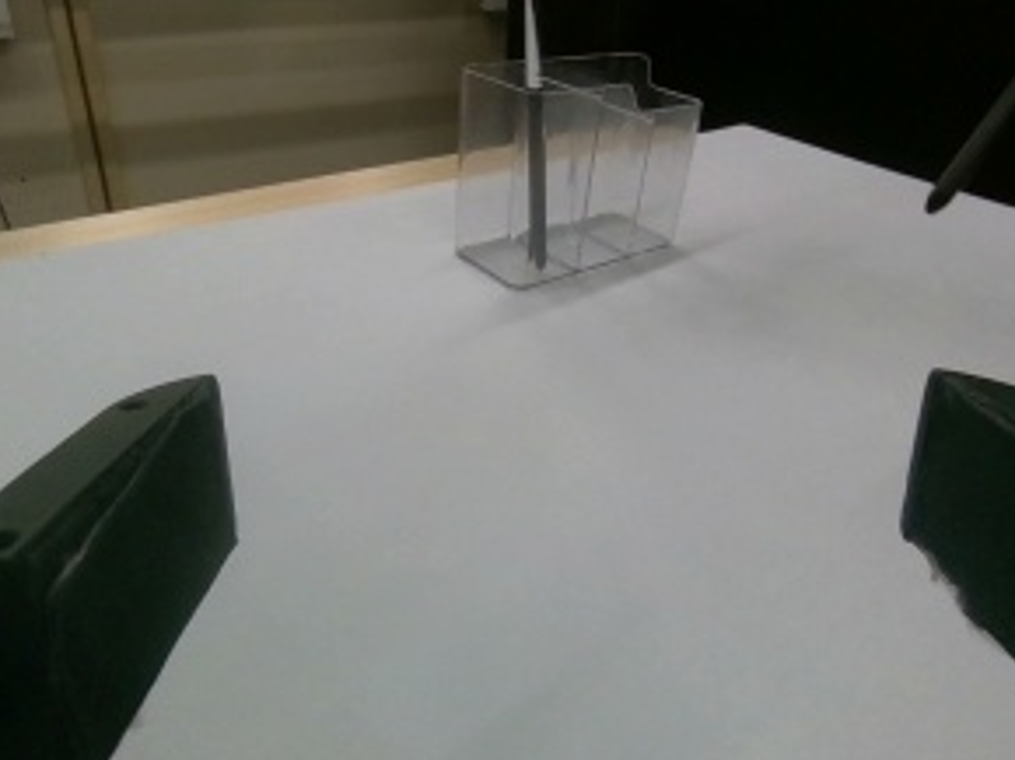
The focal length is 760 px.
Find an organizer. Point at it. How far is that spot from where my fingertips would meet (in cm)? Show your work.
Where the fingertips would meet: pixel (559, 408), depth ≈ 11.4 cm
Organizer: pixel (572, 166), depth ≈ 37.2 cm
Ahead = object depth − fingertip depth = 37.2 − 11.4 = 25.8 cm
Right of the fingertips ≈ 2.8 cm
Down from the fingertips ≈ -10.1 cm
Distance = √(ahead² + right² + down²) = √(25.8² + 2.8² + (-10.1)²) = 27.8 cm
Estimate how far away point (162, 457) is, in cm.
7.6
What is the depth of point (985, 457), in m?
0.073
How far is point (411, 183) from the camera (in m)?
0.579
